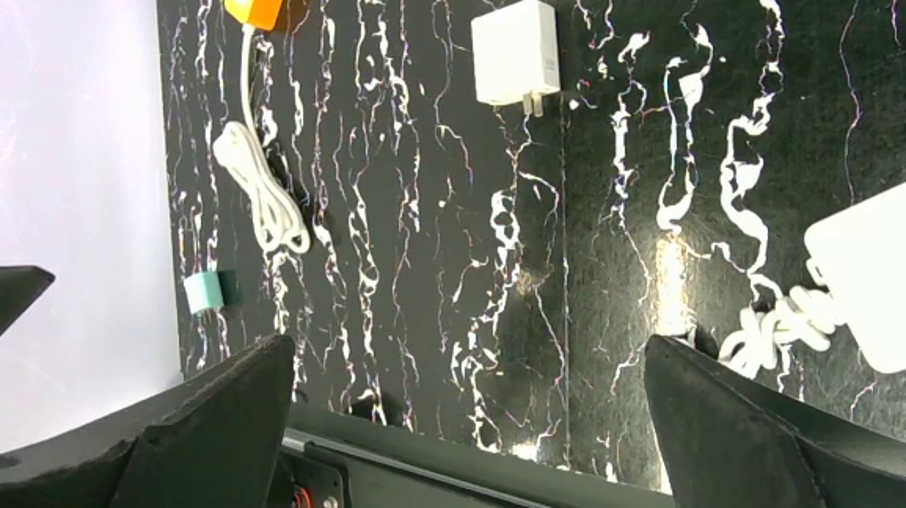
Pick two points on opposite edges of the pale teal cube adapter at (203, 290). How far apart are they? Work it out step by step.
True size ≈ 4.4 cm
Endpoints: (199, 273), (208, 309)
Apparent size = √((208 − 199)² + (309 − 273)²) = 37 px
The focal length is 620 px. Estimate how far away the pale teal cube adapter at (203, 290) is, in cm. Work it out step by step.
Depth = focal length × true size ÷ apparent size = 620 × 4.4 ÷ 37 = 73.7 cm
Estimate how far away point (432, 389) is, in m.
0.519
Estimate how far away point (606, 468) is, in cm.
42.0
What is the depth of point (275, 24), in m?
0.619
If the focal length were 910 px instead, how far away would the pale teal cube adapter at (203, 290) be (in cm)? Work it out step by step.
Depth = focal length × true size ÷ apparent size = 910 × 4.4 ÷ 37 = 108.2 cm
